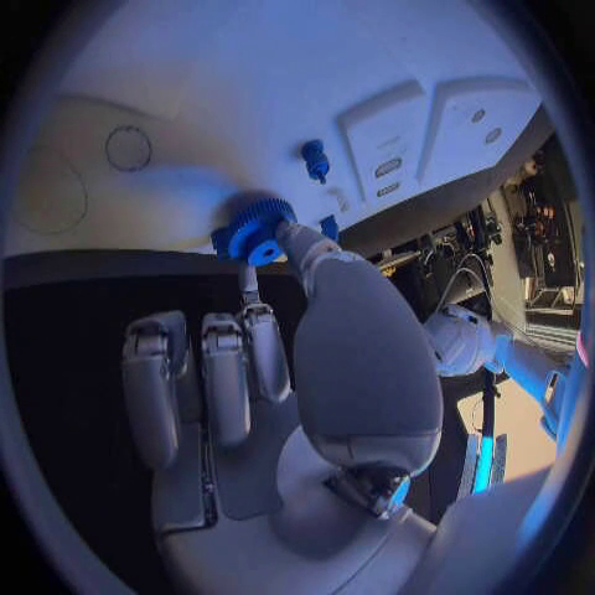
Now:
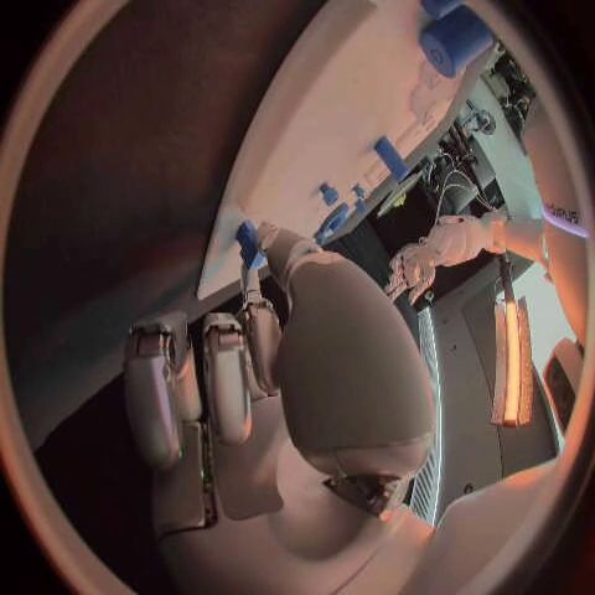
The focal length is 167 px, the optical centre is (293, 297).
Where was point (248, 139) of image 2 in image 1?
out of view
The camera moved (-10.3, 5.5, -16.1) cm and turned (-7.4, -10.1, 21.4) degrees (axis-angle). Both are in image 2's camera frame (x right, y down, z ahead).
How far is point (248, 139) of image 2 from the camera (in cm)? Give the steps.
In image 1: out of view, so can't triangulate
Depth by eye ~ 6.8 cm
